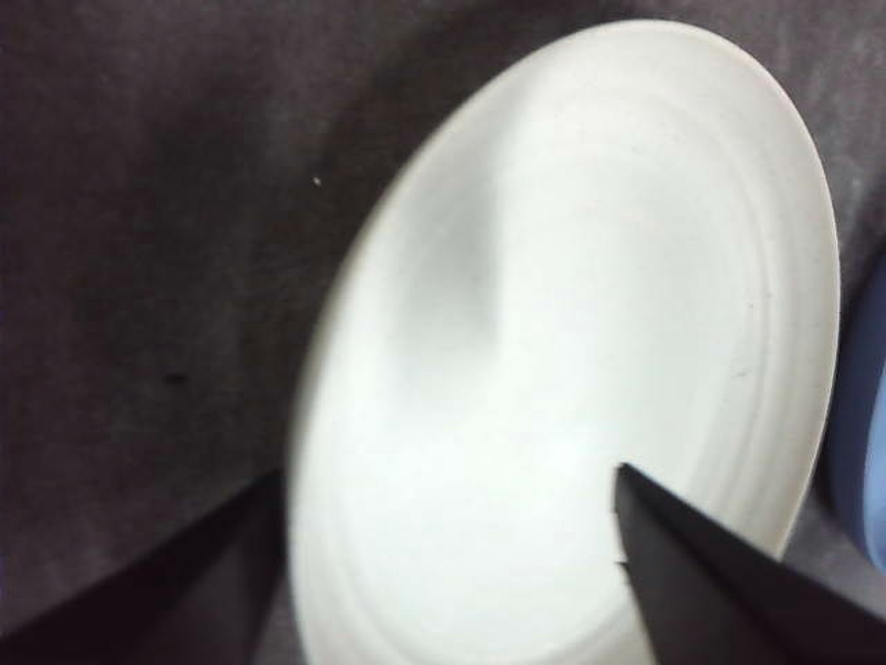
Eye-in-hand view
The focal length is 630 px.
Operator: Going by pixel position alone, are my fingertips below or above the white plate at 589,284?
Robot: Below
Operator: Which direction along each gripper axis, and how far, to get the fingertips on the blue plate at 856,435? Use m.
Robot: Right 0.167 m, down 0.062 m and forward 0.127 m
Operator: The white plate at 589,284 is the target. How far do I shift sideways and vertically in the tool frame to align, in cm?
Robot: Right 3.7 cm and up 2.2 cm
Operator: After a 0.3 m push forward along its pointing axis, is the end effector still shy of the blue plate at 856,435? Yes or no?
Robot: No
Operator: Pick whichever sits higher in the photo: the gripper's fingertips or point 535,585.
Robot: The gripper's fingertips
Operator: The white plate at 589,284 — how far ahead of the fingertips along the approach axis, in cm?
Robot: About 6.4 cm
